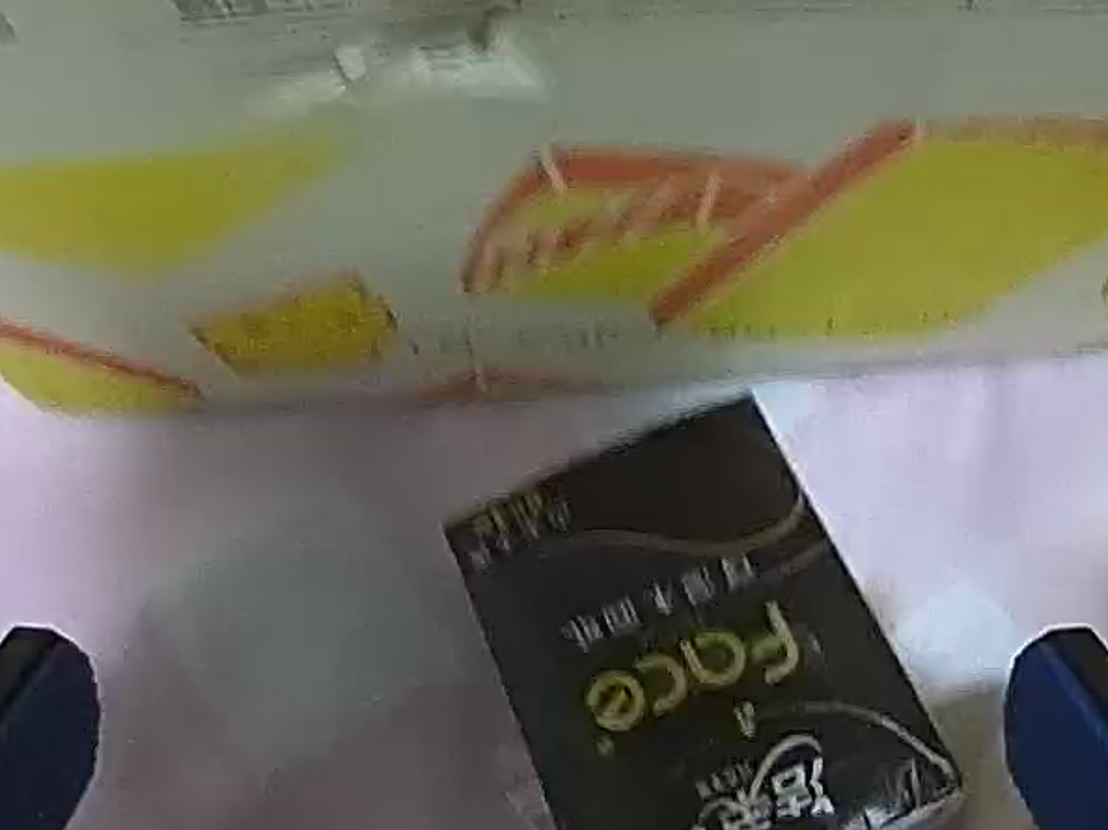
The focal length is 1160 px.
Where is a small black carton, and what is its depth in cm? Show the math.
Location: (719, 713)
Edge pixels: (528, 747), (862, 599)
Apparent size = √((862 − 528)² + (747 − 599)²) = 365 px
Real size ≈ 4.4 cm
Depth = focal length × real size ÷ apparent size = 1160 × 4.4 ÷ 365 = 14.0 cm
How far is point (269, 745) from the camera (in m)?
0.15
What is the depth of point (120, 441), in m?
0.17
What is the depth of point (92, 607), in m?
0.16
